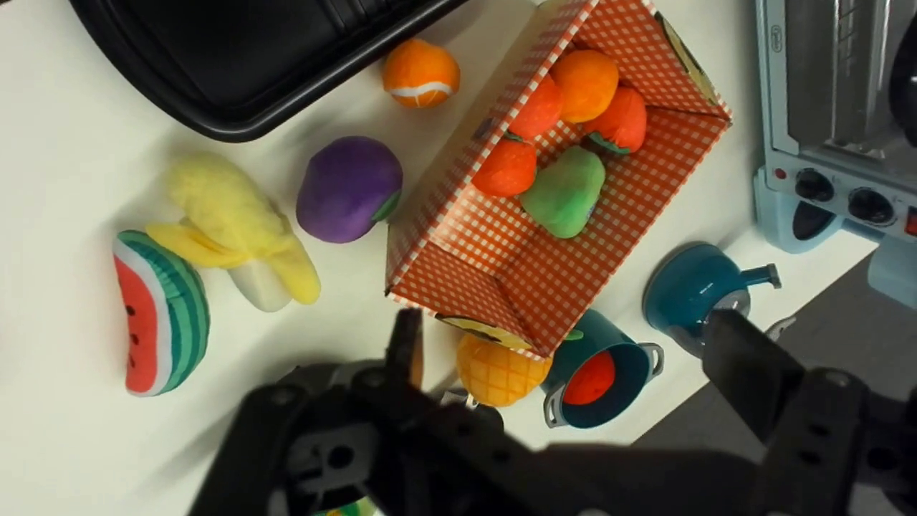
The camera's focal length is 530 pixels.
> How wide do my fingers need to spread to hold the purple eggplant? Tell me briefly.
roughly 68 millimeters
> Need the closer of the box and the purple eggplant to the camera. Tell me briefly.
I'd say the purple eggplant.
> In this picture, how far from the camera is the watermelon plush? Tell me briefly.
About 367 millimeters from the camera.
